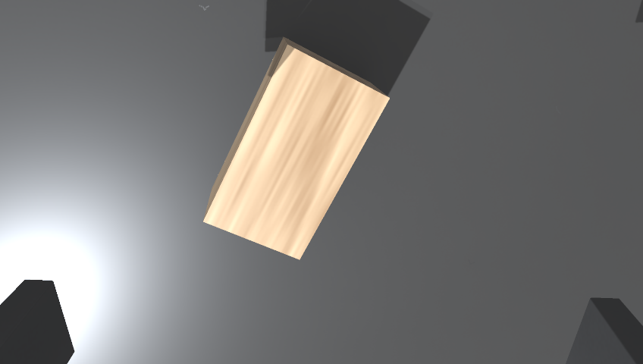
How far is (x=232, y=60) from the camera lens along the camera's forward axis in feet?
0.502

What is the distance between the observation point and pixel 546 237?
0.192m

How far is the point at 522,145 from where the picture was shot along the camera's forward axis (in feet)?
0.576

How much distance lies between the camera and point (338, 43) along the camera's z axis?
15.5 cm

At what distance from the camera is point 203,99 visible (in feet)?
0.513

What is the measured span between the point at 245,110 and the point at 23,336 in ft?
0.313

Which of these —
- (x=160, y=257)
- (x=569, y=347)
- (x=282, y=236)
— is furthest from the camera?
(x=569, y=347)

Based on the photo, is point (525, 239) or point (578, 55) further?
point (525, 239)

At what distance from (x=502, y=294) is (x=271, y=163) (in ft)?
0.396

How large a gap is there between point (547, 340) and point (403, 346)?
65 mm

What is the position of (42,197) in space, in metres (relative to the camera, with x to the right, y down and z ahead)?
(-0.095, 0.005, 0.162)

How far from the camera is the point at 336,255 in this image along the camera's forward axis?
0.602ft

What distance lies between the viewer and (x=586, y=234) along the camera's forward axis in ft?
0.634

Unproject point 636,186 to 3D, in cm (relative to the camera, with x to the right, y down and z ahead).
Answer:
(12.4, 0.2, 18.8)

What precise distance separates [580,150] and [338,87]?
10.4cm

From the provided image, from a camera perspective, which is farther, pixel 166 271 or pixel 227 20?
pixel 166 271

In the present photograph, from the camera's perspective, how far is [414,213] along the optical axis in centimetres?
18.1
